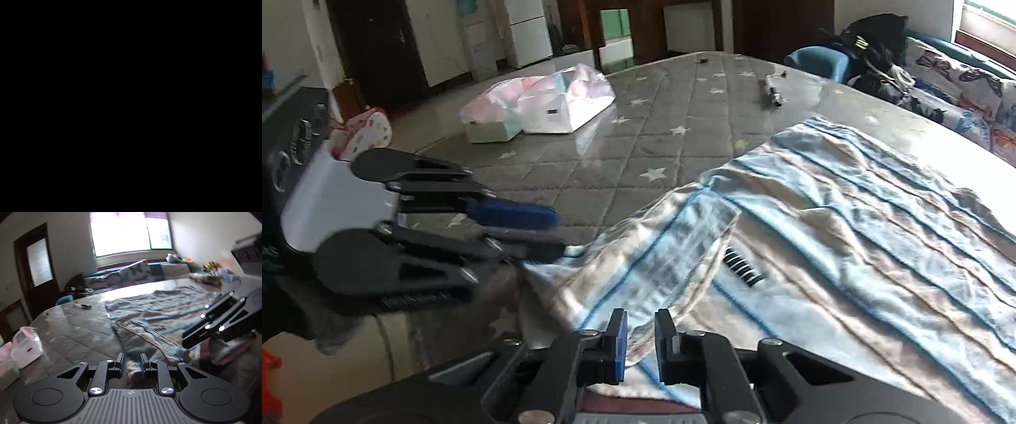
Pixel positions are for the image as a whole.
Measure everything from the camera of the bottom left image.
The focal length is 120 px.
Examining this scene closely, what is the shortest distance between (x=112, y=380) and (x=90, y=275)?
6.795 feet

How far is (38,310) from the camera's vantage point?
203.2 cm

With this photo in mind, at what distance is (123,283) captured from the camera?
1906 mm

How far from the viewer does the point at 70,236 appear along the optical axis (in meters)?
1.483

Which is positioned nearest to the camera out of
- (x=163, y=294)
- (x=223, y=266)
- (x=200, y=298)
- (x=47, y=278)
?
(x=200, y=298)

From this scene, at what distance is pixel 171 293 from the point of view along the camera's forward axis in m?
0.479

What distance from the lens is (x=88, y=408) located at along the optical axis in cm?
4.6

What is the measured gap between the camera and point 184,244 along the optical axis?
2.222m

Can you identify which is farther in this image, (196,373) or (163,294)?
(163,294)

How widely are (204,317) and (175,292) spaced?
0.350 metres

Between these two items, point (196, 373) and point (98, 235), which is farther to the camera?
point (98, 235)

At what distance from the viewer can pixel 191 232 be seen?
180.7 cm

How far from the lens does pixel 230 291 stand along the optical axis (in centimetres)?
14.2

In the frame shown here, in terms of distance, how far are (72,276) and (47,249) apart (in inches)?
31.30

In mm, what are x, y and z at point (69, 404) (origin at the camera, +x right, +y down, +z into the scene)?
(-30, 38, 44)

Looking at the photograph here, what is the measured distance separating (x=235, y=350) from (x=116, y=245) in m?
3.047

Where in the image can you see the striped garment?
(147, 339)

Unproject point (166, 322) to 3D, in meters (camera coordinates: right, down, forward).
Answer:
(0.083, -0.010, 0.284)
